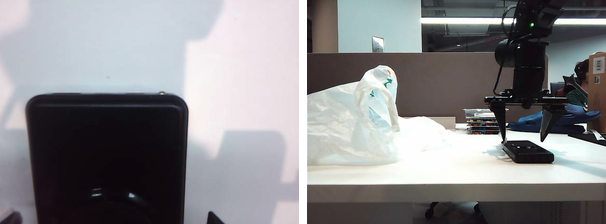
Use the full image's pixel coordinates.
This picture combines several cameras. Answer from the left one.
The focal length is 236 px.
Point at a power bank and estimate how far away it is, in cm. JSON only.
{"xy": [106, 161], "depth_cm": 10.5}
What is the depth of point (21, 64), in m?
0.111
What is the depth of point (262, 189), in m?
0.126
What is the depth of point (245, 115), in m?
0.117
